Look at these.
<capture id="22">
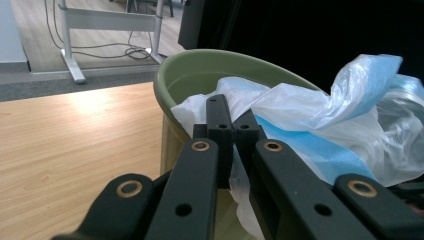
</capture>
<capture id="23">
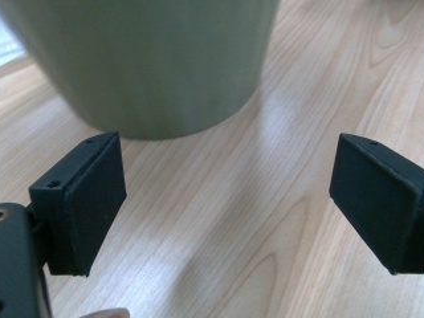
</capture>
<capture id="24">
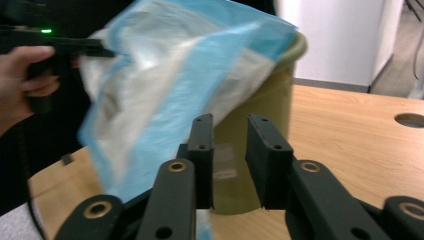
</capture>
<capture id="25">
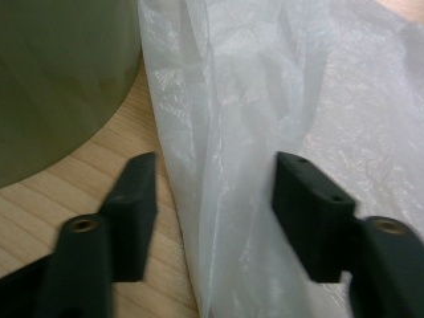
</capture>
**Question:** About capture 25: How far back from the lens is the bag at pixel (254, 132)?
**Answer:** ~11.2 centimeters.

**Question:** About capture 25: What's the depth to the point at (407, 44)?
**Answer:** ~16.8 centimeters.

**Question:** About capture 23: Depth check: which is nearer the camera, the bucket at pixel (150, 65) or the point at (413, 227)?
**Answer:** The point at (413, 227).

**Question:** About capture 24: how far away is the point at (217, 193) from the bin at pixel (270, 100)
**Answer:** ~12.8 centimeters.

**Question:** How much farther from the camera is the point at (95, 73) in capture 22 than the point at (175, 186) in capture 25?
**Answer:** 157.9 centimeters.

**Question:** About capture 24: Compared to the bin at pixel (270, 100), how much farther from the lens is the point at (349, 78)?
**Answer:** ~145.0 centimeters.

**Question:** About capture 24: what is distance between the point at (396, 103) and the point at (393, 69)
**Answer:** ~192.4 centimeters.

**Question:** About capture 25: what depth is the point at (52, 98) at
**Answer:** ~9.6 centimeters.

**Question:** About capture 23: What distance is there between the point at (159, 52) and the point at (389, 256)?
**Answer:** ~12.3 centimeters.

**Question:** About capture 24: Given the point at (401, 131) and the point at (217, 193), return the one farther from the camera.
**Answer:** The point at (401, 131).

